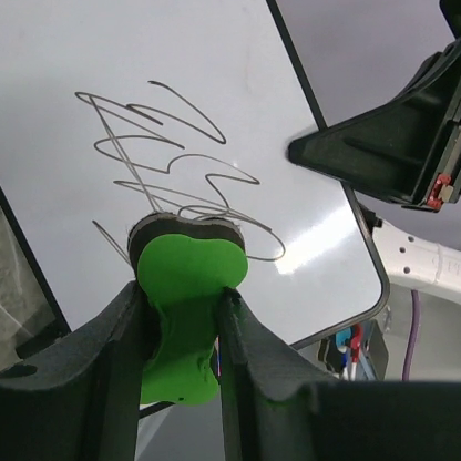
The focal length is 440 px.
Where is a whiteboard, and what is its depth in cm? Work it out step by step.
Location: (121, 96)
Edges: (13, 213), (302, 90)
Size in pixels = √((302 - 13)² + (213 - 90)²) = 314 px
Physical size ≈ 20.2 cm
Depth = focal length × physical size / size in pixels = 440 × 20.2 / 314 = 28.3 cm
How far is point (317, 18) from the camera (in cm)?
61.8
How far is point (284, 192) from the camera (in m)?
0.28
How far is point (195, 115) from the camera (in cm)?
27.6
